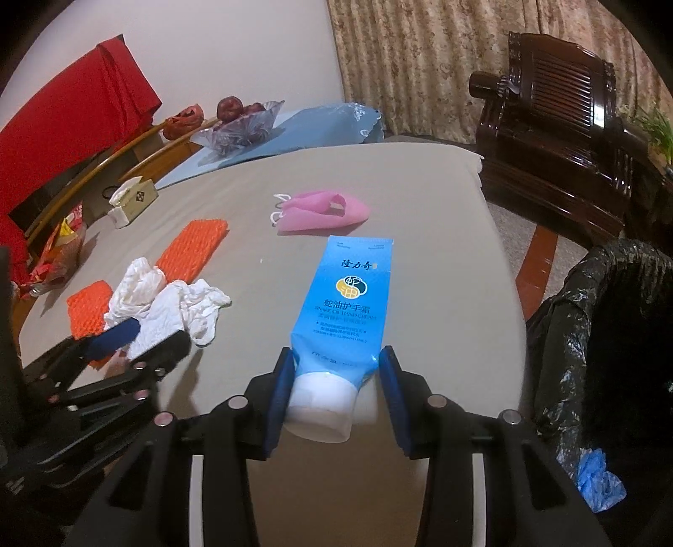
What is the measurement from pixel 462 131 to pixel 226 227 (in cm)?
204.3

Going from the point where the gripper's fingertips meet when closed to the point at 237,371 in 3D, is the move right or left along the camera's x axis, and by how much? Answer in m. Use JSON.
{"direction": "left", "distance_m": 0.066}

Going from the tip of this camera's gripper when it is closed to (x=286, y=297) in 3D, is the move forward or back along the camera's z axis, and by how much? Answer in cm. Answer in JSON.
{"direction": "forward", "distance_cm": 6.0}

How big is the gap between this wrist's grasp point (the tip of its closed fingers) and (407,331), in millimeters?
48

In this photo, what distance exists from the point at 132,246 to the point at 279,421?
1.435 ft

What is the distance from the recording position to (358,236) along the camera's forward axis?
22.1cm

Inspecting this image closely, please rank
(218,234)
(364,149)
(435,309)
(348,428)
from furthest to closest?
(364,149)
(218,234)
(435,309)
(348,428)

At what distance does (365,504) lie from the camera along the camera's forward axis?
0.294 ft

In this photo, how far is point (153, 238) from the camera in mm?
328

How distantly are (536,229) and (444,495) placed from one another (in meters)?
1.22

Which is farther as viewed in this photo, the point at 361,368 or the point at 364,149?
the point at 364,149

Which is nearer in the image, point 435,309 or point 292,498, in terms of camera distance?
point 292,498

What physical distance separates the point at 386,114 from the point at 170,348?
7.858 feet

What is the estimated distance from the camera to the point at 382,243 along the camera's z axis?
0.18 m

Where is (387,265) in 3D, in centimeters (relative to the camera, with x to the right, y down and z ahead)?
(3.2, -1.4, 16.3)

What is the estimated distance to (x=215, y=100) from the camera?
1.26 meters

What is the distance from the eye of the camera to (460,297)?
0.16m

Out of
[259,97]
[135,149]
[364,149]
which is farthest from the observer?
[259,97]

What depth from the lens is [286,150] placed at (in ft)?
1.46

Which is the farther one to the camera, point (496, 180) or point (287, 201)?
point (496, 180)

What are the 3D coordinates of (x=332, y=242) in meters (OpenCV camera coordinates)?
(-0.003, -0.032, 0.181)

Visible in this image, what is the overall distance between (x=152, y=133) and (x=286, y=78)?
47.83 inches

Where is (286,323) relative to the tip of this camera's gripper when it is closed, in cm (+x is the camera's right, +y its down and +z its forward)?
(-3.6, -1.2, 4.4)

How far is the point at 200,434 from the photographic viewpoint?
6.2 centimetres

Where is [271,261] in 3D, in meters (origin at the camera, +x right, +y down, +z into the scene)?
(-0.058, -0.023, 0.222)

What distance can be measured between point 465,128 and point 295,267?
6.735 ft

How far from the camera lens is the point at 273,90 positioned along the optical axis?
4.988 ft
